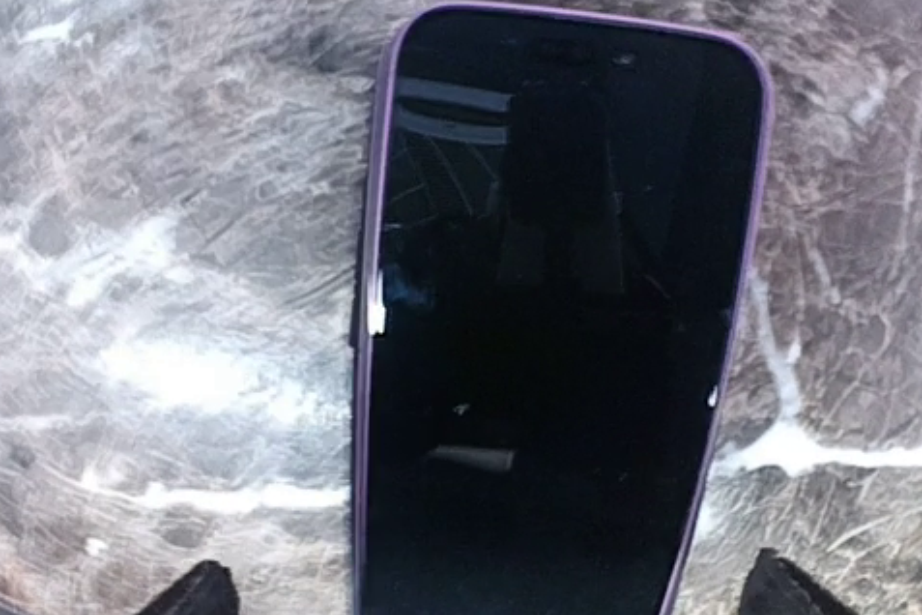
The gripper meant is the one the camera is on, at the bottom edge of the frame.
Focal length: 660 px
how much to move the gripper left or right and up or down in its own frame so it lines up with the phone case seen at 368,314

The alignment correction needed for the phone case seen at 368,314 in the end effector's frame is 24 mm to the left and 25 mm up.

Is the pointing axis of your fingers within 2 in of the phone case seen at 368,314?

Yes.

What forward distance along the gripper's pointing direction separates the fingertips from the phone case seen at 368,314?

Along the gripper's pointing direction, the phone case seen at 368,314 lies ahead of the fingertips by 48 mm.

